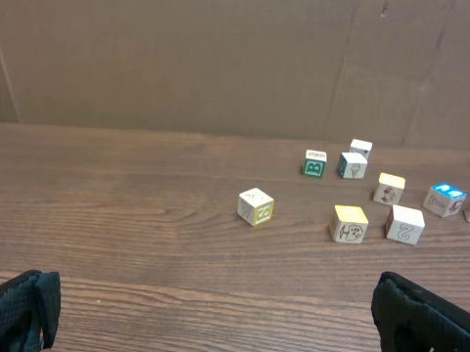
fingertips nearer the X-printed cube at 314,156 or the white cube at 405,220	The white cube
the animal-drawing cube at 445,198 lateral side	Right
fingertip plane to the animal-drawing cube at 445,198	27 cm
